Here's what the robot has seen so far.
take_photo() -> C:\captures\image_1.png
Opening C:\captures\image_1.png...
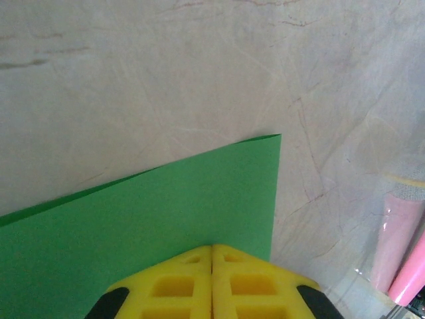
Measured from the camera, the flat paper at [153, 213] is 0.072m away.
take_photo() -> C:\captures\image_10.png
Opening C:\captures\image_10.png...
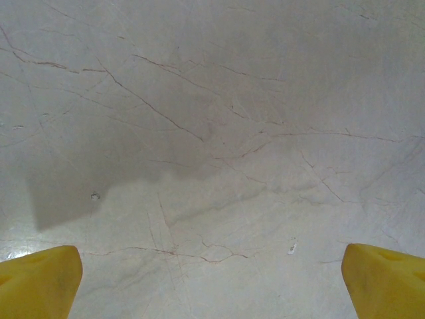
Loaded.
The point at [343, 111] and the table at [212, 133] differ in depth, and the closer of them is the table at [212, 133].
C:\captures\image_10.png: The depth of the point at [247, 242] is 0.170m.
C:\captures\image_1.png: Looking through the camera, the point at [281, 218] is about 0.114m away.
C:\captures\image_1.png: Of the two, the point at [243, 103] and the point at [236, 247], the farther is the point at [236, 247].
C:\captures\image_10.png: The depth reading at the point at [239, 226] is 0.166m.
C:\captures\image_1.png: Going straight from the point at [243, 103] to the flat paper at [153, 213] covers 0.041m.
